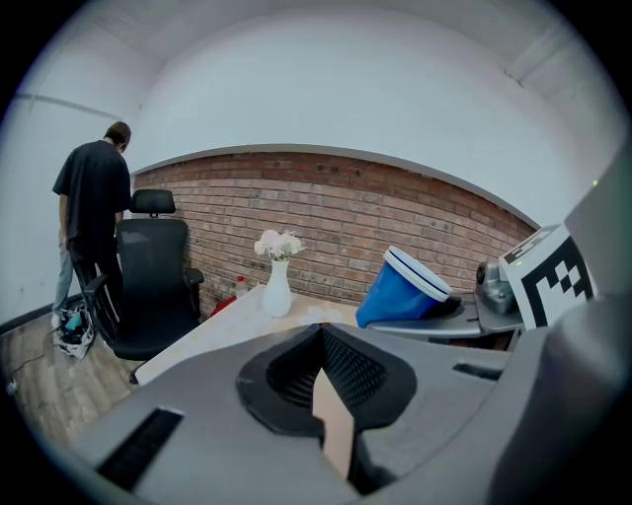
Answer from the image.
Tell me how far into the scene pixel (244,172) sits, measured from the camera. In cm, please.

78 centimetres.

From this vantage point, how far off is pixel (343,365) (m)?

0.08 metres.

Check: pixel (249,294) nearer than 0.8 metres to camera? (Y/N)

Y.

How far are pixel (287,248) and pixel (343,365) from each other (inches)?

15 inches.

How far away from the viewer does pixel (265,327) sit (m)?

0.42 metres.

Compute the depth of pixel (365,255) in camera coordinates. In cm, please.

75 centimetres.

